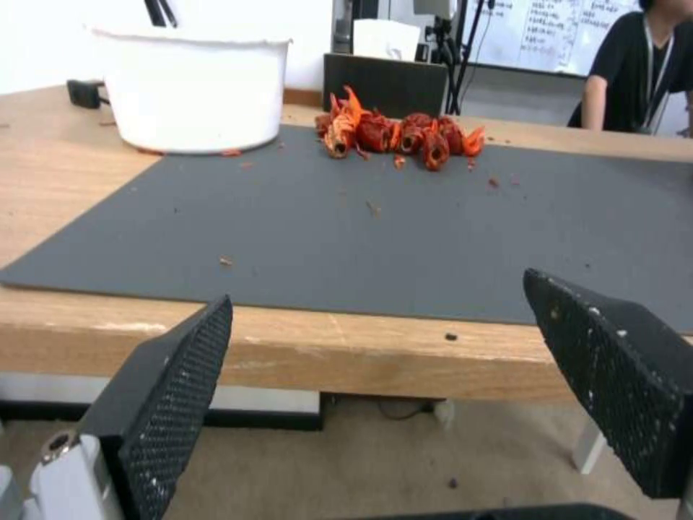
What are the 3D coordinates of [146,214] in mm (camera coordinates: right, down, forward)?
(-146, -28, 255)

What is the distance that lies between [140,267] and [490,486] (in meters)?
1.08

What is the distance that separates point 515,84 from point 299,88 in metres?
2.57

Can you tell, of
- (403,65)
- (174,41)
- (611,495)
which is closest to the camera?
(174,41)

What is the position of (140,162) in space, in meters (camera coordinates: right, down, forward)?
(-0.206, -0.076, 0.349)

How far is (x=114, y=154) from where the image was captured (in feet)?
1.19

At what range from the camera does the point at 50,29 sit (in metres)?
0.68

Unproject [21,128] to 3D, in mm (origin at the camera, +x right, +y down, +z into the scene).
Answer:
(-374, -117, 400)

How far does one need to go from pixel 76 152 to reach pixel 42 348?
0.863 feet

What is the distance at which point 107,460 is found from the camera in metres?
0.07

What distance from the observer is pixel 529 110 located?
2.80 meters

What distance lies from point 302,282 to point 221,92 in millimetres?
224

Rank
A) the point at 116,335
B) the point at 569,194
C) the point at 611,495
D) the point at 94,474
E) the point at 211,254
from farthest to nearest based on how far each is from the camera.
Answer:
the point at 611,495
the point at 569,194
the point at 211,254
the point at 116,335
the point at 94,474

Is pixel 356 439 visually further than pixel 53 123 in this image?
Yes

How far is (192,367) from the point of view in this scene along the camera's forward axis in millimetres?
92

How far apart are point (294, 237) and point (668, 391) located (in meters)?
0.21

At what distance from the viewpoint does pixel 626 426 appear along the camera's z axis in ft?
0.25

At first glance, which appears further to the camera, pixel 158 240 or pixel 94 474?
pixel 158 240

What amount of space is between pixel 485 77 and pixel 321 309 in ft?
9.63

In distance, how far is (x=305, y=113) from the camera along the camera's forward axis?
636 mm

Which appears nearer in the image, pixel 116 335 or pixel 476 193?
pixel 116 335

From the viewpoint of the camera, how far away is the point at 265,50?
0.36m

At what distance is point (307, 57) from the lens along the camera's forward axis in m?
0.70
